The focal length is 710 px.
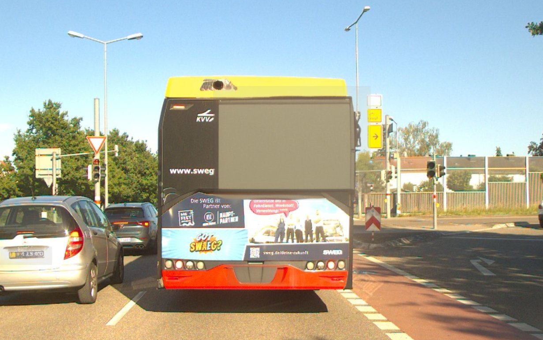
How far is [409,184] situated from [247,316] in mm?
58148

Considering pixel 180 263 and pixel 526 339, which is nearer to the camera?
pixel 526 339

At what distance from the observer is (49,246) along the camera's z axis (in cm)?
1014

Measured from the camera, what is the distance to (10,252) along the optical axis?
10.2 m

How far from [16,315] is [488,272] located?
994 centimetres

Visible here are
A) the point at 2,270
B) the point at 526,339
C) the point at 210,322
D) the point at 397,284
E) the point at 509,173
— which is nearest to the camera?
the point at 526,339

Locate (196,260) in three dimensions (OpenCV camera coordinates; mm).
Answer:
(-951, 1094, 8964)

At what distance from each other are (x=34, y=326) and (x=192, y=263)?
6.84 ft

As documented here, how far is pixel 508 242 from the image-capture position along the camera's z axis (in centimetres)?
2490

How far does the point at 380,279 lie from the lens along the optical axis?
1384cm

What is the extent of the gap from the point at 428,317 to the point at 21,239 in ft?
19.1

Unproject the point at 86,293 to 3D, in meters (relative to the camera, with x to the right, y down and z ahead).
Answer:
(-2.75, 1.74, 10.45)

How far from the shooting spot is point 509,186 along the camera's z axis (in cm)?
6612

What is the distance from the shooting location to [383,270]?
1568cm

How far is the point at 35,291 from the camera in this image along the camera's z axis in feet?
34.2

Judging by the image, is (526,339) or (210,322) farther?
(210,322)

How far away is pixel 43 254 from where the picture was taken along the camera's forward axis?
33.6 ft

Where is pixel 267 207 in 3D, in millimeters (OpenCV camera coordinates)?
(-53, 466, 9366)

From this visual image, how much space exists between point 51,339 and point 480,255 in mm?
14632

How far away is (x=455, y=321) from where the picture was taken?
30.2 feet

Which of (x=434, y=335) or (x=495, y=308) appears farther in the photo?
(x=495, y=308)

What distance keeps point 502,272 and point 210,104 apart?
9172 mm

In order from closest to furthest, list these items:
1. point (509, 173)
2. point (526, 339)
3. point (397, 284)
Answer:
point (526, 339), point (397, 284), point (509, 173)
